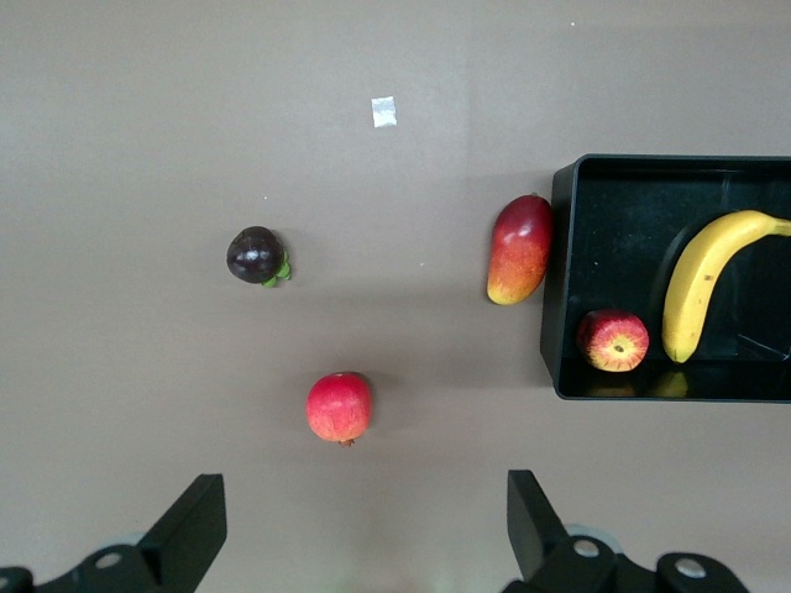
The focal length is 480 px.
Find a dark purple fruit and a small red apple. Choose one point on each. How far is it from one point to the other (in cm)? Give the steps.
Dark purple fruit: pixel (256, 258), depth ≈ 50.2 cm
Small red apple: pixel (611, 334), depth ≈ 51.1 cm
Offset across the image ≈ 38.5 cm
Depth offset = 51.1 - 50.2 = 0.9 cm
Total distance = √(offset across the image² + depth offset²) = √(38.5² + 0.9²) = 38.5 cm
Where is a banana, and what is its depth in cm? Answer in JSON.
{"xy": [729, 234], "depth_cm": 50.8}
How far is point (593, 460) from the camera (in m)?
0.61
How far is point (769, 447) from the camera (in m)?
0.60
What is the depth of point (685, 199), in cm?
53.4
